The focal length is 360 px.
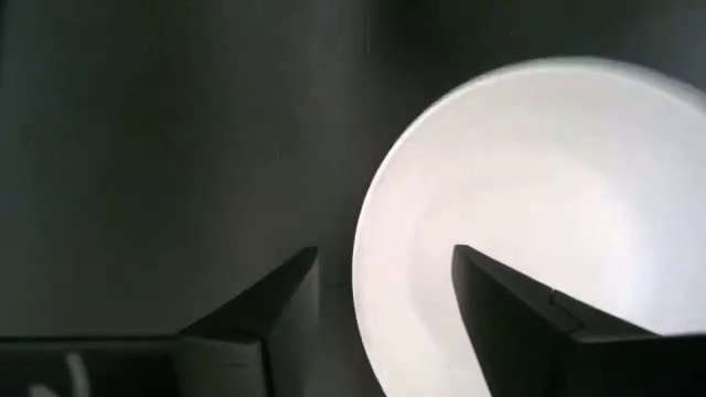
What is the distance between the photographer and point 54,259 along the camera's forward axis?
243 mm

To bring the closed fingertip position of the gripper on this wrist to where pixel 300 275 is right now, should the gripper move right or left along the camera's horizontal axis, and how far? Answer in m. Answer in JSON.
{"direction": "left", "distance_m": 0.023}

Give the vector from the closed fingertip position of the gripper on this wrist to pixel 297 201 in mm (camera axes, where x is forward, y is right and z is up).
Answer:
(135, -50, 20)

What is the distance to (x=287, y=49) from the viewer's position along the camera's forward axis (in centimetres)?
25.8

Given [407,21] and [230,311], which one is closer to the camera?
[230,311]

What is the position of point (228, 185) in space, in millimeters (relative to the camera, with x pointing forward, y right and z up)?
(247, -88, 11)

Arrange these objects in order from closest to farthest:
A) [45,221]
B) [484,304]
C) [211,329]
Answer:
[211,329]
[484,304]
[45,221]

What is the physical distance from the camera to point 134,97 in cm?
25.5

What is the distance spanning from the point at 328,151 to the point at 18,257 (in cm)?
22.6

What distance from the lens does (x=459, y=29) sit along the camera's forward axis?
25.7 cm

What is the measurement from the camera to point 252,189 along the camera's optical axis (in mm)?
246

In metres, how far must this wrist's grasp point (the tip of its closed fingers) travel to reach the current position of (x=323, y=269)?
0.136

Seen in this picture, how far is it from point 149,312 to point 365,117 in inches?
7.80

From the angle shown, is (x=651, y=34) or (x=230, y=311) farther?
(x=651, y=34)

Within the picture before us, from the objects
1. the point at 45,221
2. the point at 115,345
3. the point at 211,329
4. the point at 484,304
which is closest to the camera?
the point at 115,345

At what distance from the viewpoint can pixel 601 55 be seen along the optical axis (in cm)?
25.3

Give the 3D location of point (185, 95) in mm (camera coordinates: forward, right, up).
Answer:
(255, -122, 77)

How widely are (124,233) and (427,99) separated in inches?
9.07

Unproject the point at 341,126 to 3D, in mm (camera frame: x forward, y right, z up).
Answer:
(250, -10, 53)

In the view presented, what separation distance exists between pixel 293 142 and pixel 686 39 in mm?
290

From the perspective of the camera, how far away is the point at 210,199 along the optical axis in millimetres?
246

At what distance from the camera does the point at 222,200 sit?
0.246 m

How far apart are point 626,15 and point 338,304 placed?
29.1cm

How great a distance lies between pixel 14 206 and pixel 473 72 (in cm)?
33.7

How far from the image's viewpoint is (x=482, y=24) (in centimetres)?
25.7

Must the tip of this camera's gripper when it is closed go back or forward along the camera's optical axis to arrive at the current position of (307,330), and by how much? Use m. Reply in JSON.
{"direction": "back", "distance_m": 0.023}

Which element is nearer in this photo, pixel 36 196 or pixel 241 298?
pixel 241 298
